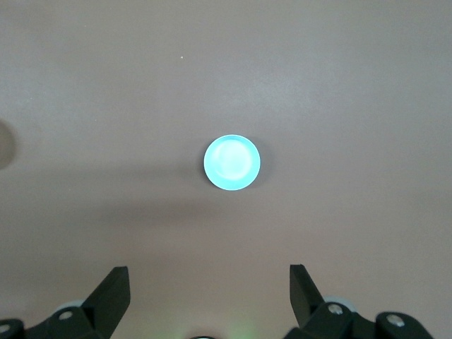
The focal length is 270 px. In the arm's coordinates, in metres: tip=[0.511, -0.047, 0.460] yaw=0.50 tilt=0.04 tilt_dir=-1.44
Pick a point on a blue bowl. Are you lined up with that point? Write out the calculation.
Blue bowl: at (231, 158)
Going straight down, the gripper lands at: (223, 166)
Offset right in the image ~ 0.017 m
Offset up in the image ~ 0.018 m
Image right, in the arm's axes = (cos(yaw), sin(yaw)) = (cos(0.50), sin(0.50)) = (0.878, 0.479)
Image up, in the arm's axes = (-sin(yaw), cos(yaw)) = (-0.479, 0.878)
Move = offset right * image right + offset up * image up = 0.017 * (0.878, 0.479) + 0.018 * (-0.479, 0.878) = (0.006, 0.024) m
New position = tip + move = (0.511, -0.047) + (0.006, 0.024) = (0.517, -0.023) m
Distance to move = sqrt(0.006**2 + 0.024**2) = 0.025 m
Lined up (within 0.02 m)? 0.025 >= 0.02, so no
